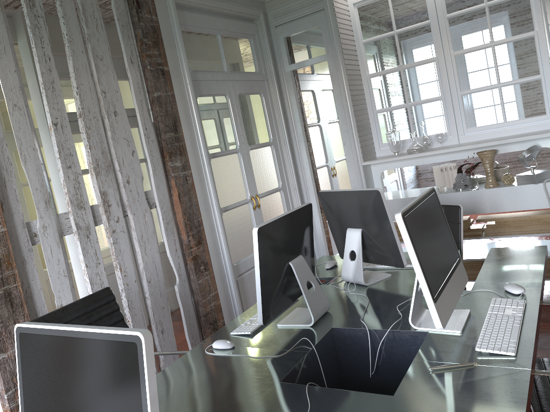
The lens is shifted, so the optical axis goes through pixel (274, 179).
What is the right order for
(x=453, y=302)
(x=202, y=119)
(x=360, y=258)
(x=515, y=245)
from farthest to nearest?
(x=515, y=245)
(x=202, y=119)
(x=360, y=258)
(x=453, y=302)

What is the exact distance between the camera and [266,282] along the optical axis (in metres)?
1.95

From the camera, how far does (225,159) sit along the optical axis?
366 centimetres

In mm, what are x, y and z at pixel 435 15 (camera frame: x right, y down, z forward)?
(1315, -1348, 3901)

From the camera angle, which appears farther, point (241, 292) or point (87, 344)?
point (241, 292)

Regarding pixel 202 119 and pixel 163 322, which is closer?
pixel 163 322

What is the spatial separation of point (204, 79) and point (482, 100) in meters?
2.23

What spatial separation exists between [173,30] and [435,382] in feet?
8.90

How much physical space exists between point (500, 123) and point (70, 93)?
4.35 meters

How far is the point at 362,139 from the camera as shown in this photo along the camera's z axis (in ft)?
13.6

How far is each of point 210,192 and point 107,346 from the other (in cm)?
236

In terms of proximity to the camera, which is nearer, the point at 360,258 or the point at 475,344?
the point at 475,344

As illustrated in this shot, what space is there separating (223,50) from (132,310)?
2.11 m

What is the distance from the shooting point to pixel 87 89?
2.67m

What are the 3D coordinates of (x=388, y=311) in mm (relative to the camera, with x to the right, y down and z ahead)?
(479, 563, 2017)

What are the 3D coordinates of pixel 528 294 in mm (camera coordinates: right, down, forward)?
(1015, 462, 1902)

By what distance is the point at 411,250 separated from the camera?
1.59 metres

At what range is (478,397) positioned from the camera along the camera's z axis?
1314mm

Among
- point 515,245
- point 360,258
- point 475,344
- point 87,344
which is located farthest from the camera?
point 515,245

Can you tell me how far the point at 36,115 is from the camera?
4.03 metres

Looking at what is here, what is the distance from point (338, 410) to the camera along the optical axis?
139 centimetres

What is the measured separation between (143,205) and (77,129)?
1831 mm

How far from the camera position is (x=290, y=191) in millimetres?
4344
